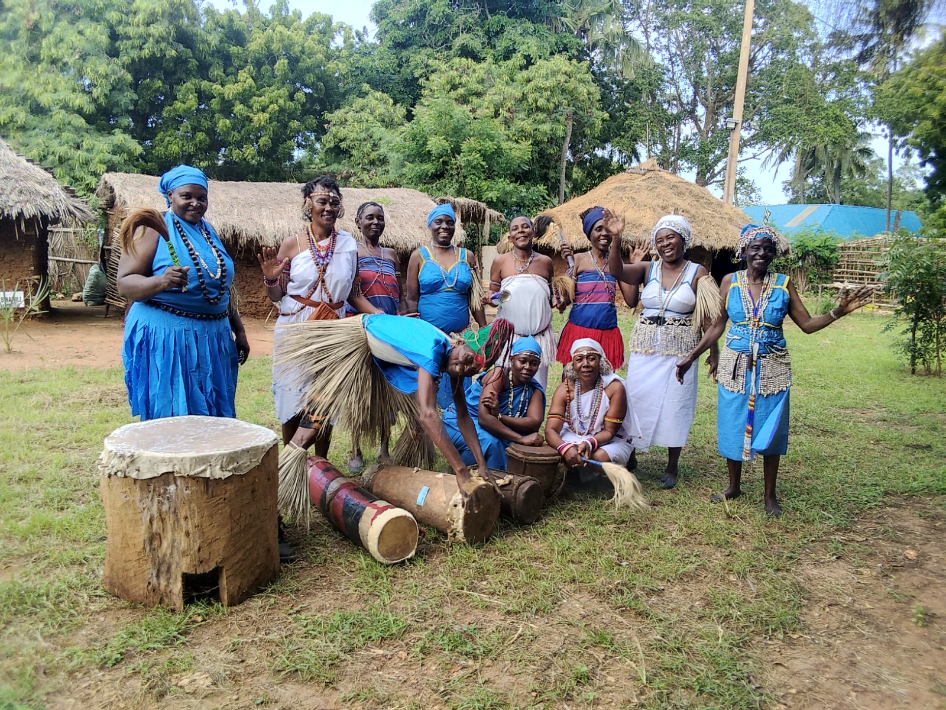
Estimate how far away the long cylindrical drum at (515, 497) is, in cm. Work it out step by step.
Edges: (519, 474), (519, 524)
True span ≈ 28.1 cm
Span in the image = 524 − 474 = 50 px
Focal length ≈ 670 px
Depth = focal length × true span ÷ span in the image = 670 × 28.1 ÷ 50 = 376.5 cm
